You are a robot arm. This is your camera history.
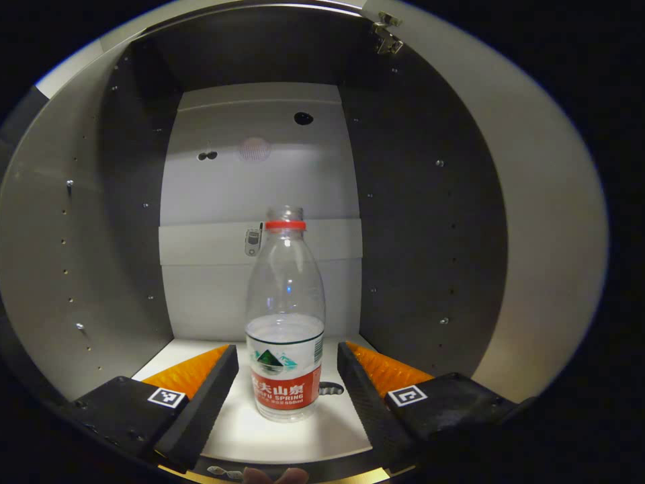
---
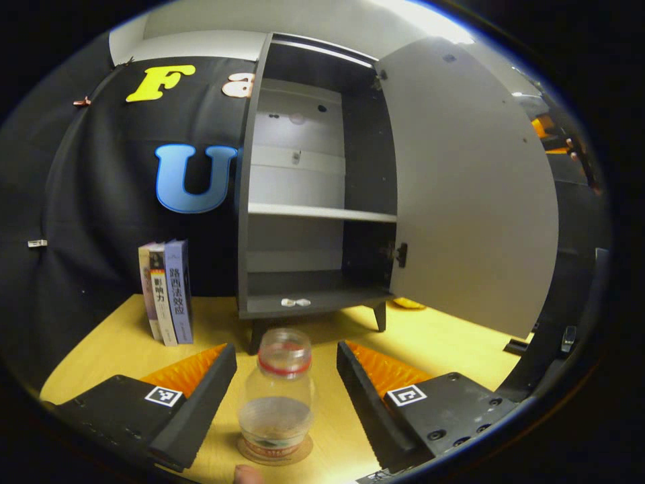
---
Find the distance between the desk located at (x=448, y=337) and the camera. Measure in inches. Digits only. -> 18.7
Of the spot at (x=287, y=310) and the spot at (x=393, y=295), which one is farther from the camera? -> spot at (x=393, y=295)
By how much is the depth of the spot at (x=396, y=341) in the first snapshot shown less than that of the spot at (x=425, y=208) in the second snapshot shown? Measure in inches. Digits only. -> 6.4
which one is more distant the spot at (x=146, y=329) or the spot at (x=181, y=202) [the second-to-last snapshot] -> spot at (x=181, y=202)
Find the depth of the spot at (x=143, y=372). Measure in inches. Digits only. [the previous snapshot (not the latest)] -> 6.3
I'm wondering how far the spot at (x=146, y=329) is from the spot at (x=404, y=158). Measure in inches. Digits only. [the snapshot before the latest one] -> 17.2
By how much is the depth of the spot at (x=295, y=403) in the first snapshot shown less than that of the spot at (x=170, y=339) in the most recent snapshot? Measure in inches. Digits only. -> 8.0
